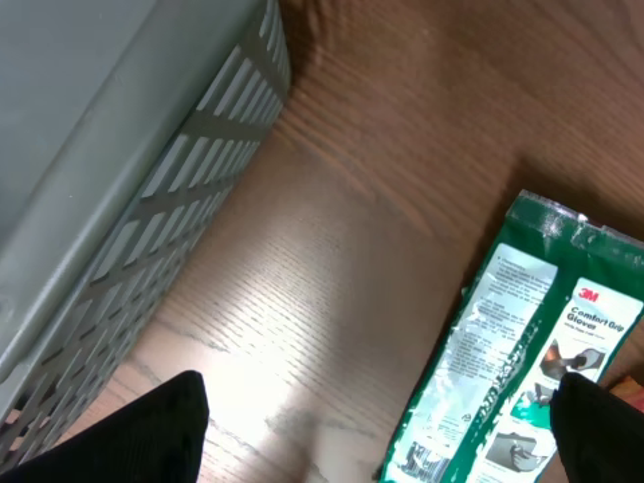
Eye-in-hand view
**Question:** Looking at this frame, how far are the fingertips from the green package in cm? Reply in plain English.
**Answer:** 29.1 cm, roughly.

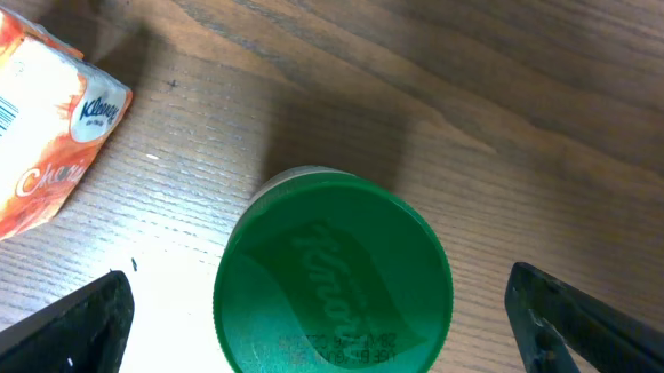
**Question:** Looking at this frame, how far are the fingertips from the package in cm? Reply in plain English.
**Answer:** 10.7 cm, roughly.

